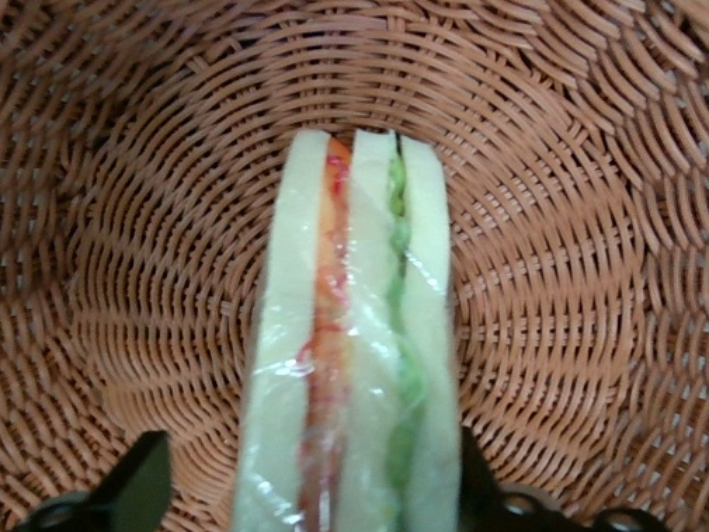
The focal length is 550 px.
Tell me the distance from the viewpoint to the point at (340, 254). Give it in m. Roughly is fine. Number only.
0.14
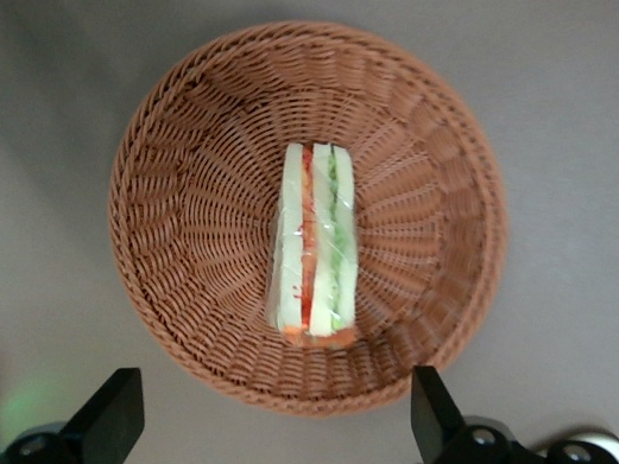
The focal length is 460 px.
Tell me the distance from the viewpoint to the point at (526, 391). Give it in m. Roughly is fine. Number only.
0.39
